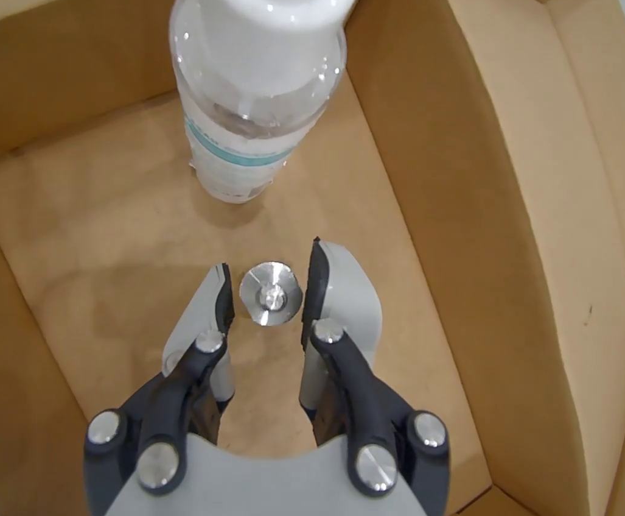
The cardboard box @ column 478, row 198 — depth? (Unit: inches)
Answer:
5.4 in
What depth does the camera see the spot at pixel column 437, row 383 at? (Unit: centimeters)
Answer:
19.2 cm
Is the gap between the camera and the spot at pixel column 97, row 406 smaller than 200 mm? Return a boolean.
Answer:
True
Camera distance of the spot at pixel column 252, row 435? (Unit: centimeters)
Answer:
15.6 cm
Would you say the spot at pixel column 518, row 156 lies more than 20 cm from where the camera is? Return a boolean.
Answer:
False
